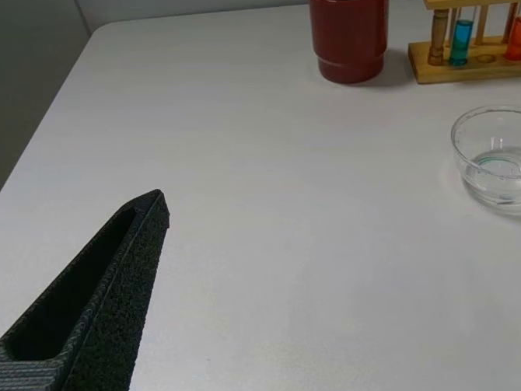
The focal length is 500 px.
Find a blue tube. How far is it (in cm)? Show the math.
Pixel: (465, 25)
Edges: (457, 65), (464, 19)
Size in pixels = √((464 − 457)² + (65 − 19)²) = 47 px
True size ≈ 4.4 cm
Depth = focal length × true size ÷ size in pixels = 500 × 4.4 ÷ 47 = 46.8 cm
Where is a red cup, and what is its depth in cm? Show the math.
Pixel: (358, 48)
Edges: (312, 25), (386, 25)
Size in pixels = 386 − 312 = 74 px
True size ≈ 7.3 cm
Depth = focal length × true size ÷ size in pixels = 500 × 7.3 ÷ 74 = 49.3 cm
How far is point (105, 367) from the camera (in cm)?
8.7
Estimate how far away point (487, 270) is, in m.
0.343
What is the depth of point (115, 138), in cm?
48.7
